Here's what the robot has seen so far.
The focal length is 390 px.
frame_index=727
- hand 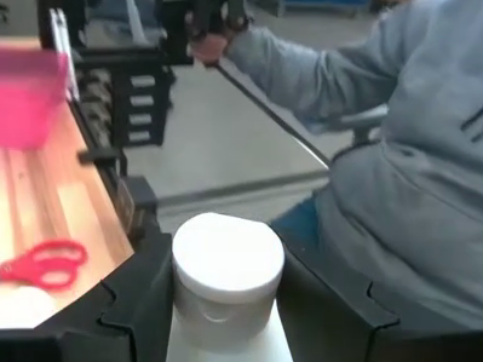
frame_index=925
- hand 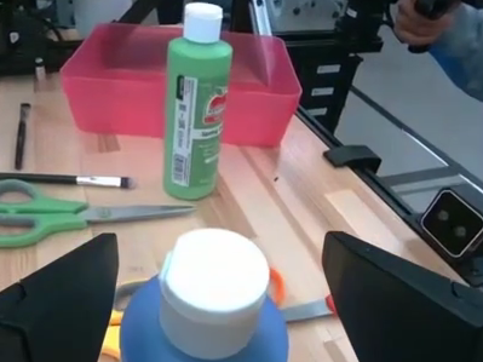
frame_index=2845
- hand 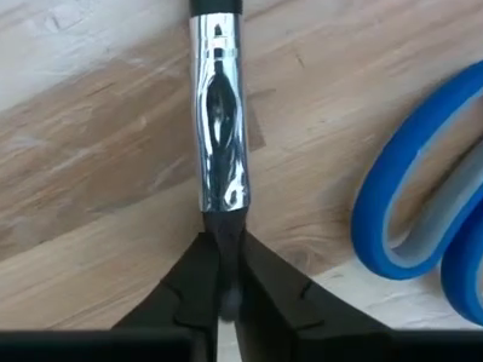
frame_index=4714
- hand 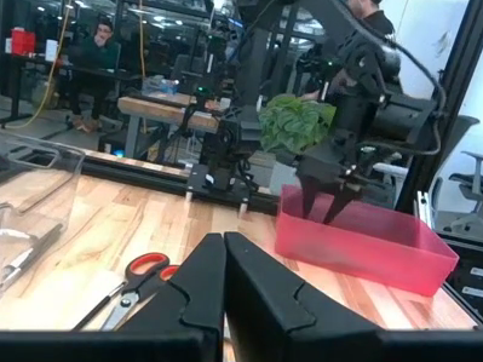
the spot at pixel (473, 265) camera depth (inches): 33.4
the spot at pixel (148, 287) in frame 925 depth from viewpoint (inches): 4.7
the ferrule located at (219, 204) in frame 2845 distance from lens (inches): 3.8
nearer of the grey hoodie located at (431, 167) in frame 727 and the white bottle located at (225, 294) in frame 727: white bottle
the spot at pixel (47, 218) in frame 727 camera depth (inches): 15.6
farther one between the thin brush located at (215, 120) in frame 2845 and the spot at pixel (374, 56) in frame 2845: spot at pixel (374, 56) in frame 2845
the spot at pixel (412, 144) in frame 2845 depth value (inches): 4.4
